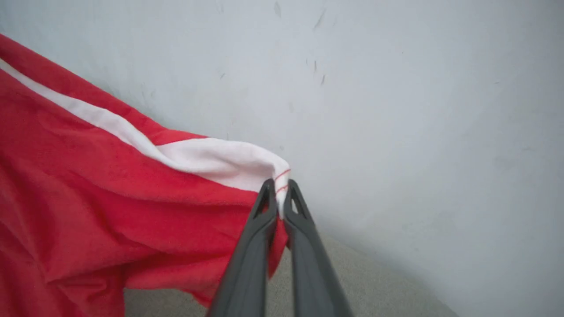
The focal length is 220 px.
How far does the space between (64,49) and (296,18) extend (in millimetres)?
645

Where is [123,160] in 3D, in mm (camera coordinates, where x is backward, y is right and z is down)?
(-161, -118, 2)

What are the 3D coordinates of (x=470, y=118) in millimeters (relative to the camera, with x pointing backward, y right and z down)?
(-270, 244, -50)

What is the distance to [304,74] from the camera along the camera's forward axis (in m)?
0.328

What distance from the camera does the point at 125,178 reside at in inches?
6.05

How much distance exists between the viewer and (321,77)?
320 mm

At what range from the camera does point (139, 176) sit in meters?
0.154

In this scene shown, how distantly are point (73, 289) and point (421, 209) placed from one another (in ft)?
1.462

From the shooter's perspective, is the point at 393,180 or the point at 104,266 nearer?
the point at 104,266

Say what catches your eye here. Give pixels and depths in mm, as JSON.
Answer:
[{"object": "garment", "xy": [110, 198], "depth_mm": 157}]

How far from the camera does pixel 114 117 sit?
173 mm

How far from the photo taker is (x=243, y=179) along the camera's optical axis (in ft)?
0.463

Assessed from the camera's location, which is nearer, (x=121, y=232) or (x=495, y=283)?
(x=121, y=232)

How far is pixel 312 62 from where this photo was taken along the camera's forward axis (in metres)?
0.314

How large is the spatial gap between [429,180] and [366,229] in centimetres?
16.5

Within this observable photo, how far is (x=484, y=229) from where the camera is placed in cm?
33.8

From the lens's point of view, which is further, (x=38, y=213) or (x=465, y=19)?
(x=465, y=19)

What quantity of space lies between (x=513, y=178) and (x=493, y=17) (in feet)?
0.702
